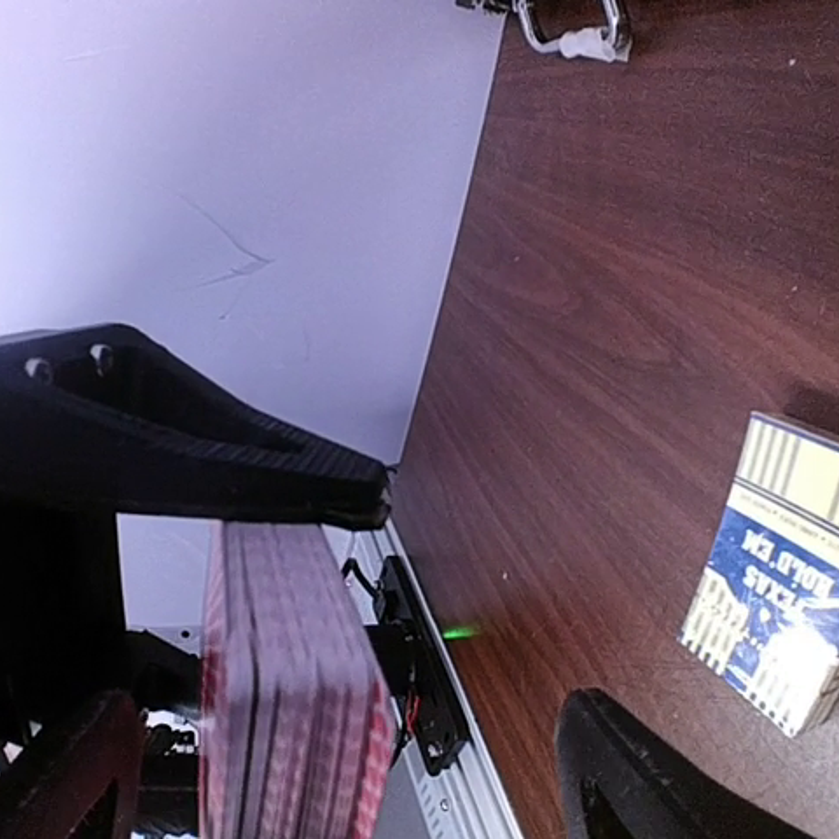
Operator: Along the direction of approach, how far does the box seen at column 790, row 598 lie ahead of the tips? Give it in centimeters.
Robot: ~4.6 centimeters
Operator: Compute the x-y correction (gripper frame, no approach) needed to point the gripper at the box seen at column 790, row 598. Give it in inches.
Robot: right by 5.5 inches / down by 0.9 inches
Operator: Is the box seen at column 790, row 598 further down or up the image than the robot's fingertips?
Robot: up
